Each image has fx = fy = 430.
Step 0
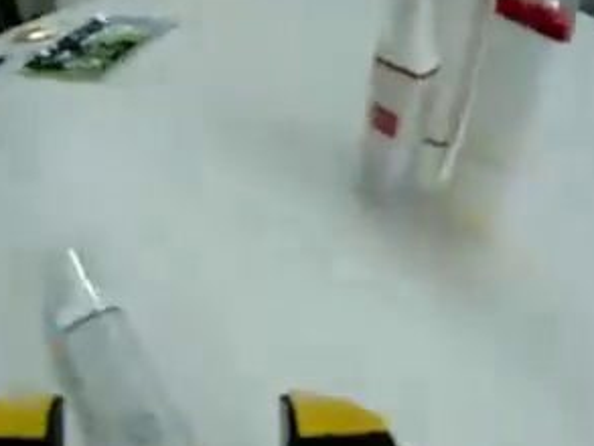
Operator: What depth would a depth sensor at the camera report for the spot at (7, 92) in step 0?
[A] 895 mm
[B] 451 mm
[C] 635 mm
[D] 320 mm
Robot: D
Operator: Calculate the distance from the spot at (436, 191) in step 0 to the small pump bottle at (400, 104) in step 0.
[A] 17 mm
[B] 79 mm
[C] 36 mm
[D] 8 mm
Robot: B
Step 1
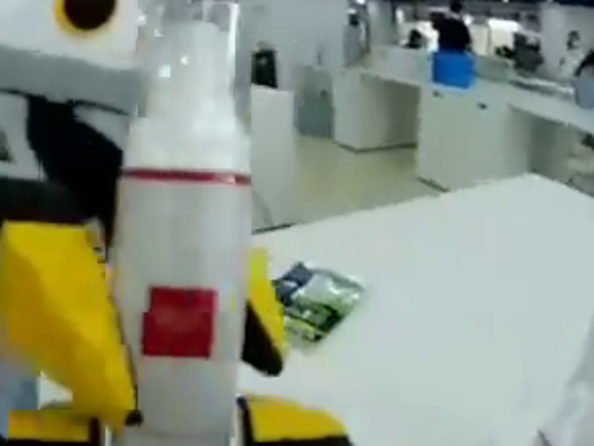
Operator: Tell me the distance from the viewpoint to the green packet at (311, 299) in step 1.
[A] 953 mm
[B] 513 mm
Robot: B
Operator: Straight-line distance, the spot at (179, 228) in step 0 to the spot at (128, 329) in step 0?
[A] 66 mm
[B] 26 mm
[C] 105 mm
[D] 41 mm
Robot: A
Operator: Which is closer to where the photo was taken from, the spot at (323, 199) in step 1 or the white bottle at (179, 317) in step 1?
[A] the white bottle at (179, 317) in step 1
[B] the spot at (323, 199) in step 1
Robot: A
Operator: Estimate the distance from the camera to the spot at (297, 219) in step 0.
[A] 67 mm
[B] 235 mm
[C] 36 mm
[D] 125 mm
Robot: B
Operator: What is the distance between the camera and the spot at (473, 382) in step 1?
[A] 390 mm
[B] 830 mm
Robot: A
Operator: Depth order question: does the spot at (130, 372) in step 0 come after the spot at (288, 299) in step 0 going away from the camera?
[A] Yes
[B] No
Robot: B
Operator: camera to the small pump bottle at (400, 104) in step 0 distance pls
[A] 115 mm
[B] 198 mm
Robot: B
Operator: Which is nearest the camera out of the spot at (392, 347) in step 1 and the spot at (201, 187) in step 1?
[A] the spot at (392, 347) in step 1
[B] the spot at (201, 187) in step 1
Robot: B
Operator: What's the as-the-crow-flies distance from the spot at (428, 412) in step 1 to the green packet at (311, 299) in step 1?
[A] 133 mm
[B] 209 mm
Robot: B
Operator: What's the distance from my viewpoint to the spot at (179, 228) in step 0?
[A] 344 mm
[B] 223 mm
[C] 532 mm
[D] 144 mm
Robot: B
